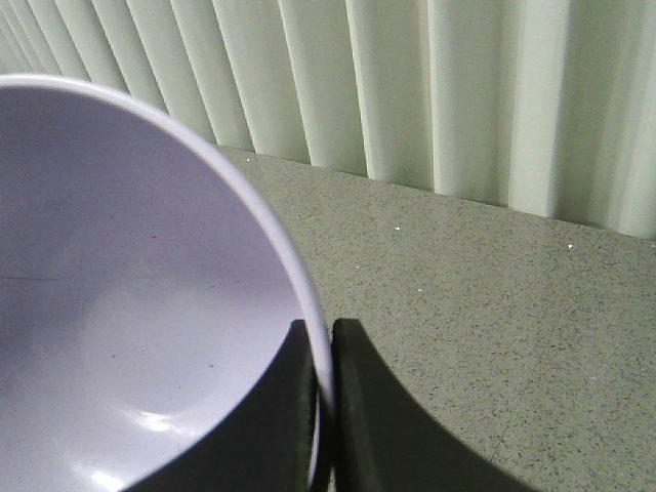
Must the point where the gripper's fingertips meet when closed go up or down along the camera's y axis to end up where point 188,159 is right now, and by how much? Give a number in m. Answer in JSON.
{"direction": "up", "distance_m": 0.049}

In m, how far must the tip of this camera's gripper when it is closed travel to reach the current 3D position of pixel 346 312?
0.52

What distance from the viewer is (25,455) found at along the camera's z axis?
0.512 ft

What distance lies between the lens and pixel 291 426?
0.07 metres

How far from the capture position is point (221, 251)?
15.4 centimetres

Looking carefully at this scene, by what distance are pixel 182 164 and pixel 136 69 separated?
3.831 ft

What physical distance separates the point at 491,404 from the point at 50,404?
0.43 m

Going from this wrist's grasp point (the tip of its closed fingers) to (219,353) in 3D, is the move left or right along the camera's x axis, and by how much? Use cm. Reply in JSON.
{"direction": "left", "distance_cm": 3.5}

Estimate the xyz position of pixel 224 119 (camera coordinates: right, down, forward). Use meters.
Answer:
(-0.215, -0.236, 1.065)

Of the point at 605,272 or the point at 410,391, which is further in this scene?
the point at 605,272

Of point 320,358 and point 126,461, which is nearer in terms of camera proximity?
point 320,358

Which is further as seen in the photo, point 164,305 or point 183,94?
point 183,94

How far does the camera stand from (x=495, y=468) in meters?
0.07

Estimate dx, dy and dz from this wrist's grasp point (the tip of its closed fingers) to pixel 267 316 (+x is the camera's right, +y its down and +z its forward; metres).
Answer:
(-0.018, -0.005, 0.032)

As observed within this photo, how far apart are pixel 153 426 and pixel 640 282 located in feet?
1.96

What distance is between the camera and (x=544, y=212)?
71.3cm

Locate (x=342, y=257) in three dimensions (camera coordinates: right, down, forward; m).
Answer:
(0.021, 0.036, 0.722)

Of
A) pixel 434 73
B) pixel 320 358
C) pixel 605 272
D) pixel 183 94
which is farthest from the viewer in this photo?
pixel 183 94

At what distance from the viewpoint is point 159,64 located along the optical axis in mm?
1086

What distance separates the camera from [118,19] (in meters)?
1.11

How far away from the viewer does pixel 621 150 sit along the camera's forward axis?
0.63 metres

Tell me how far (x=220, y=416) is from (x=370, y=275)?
0.53 meters

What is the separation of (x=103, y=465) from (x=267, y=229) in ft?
0.34

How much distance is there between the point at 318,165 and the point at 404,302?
399 mm

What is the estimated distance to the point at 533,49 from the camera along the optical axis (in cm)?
60.6

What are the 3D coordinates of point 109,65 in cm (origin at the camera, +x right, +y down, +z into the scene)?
(-52.5, -40.2, 123.2)

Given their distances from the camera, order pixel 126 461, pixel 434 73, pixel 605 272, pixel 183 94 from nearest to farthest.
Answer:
pixel 126 461 < pixel 605 272 < pixel 434 73 < pixel 183 94
